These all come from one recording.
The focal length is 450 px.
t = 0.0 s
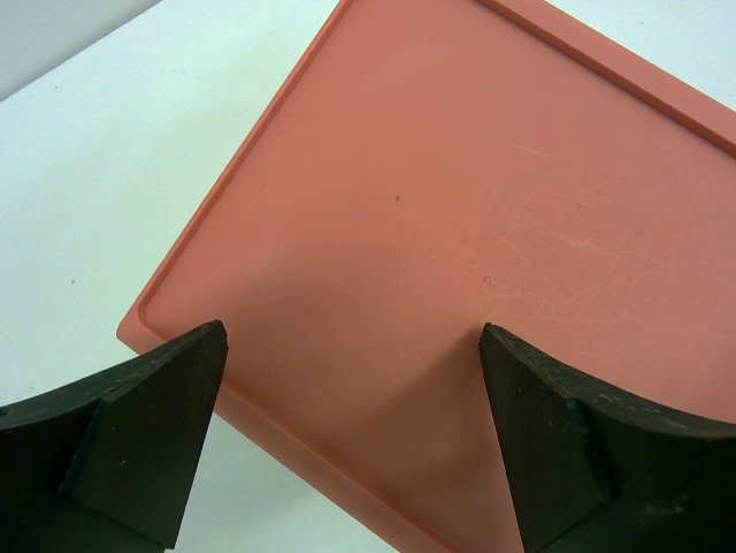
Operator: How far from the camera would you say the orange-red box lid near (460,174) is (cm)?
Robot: about 15.8 cm
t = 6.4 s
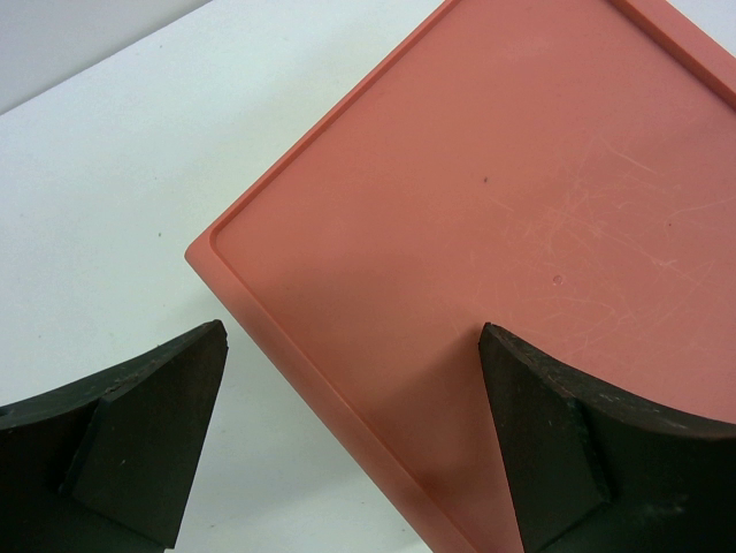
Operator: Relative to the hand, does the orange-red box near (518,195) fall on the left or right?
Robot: right
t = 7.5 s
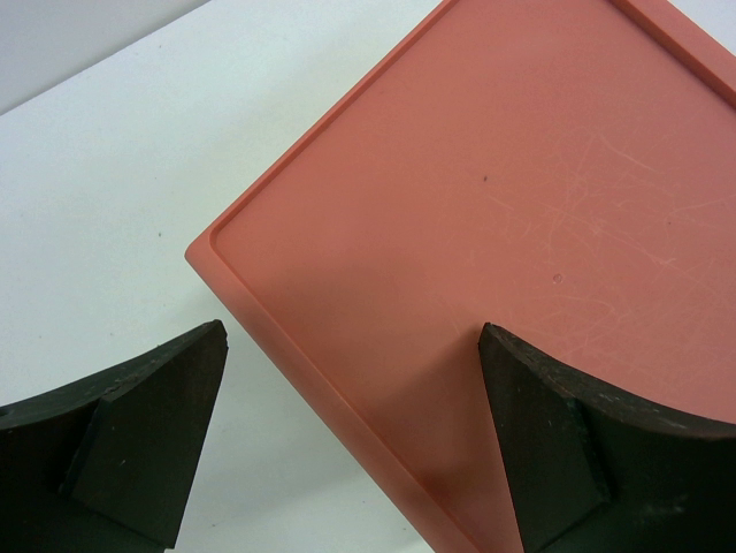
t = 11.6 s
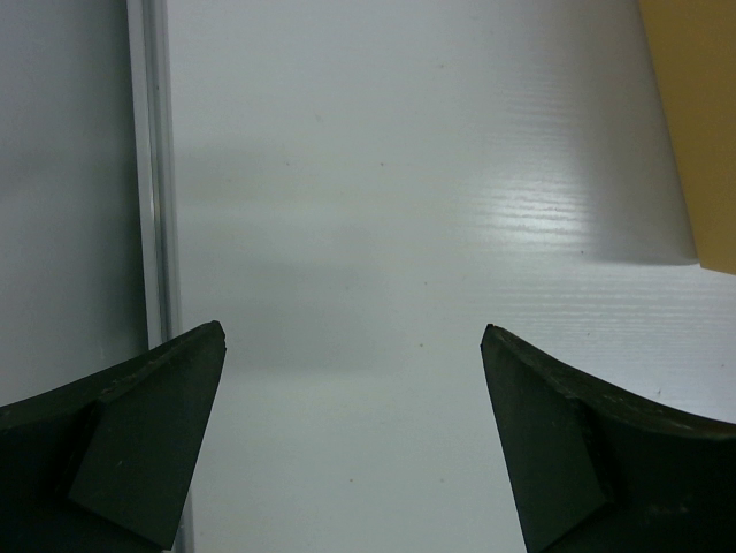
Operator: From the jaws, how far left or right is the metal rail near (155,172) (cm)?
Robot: left by 12.5 cm
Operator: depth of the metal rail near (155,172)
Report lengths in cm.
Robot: about 27.6 cm
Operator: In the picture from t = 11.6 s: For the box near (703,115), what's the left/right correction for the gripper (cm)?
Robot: right by 17.6 cm
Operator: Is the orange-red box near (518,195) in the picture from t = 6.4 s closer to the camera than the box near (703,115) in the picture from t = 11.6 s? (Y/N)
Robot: Y
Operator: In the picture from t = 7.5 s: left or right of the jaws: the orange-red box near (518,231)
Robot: right
